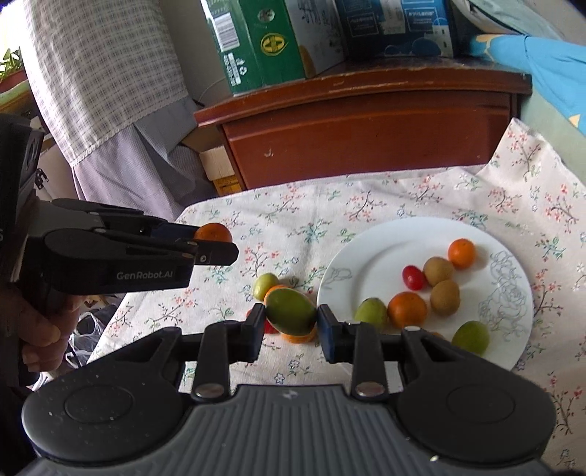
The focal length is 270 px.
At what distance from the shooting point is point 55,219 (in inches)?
4.41

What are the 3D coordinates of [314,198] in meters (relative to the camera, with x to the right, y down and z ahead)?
(0.036, -0.068, 0.381)

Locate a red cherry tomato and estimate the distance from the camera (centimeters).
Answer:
(412, 276), 22.4 centimeters

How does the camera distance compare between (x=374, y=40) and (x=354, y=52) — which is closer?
(x=374, y=40)

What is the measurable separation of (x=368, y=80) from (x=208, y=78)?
618 mm

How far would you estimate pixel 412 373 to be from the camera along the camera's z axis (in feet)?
0.217

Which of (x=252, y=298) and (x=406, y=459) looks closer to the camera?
(x=406, y=459)

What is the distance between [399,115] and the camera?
1.006 ft

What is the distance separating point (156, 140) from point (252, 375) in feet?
1.682

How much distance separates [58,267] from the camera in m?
0.088

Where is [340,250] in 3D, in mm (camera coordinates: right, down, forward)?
(53, 4, 278)

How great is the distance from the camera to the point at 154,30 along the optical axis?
1.427ft

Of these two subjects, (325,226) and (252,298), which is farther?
(325,226)

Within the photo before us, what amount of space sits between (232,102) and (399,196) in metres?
0.259

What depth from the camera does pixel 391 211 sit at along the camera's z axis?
319 mm

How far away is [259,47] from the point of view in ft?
0.904

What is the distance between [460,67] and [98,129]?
658 mm

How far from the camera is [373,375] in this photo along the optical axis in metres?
0.063

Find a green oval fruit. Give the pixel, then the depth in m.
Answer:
[290,311], 0.135 m
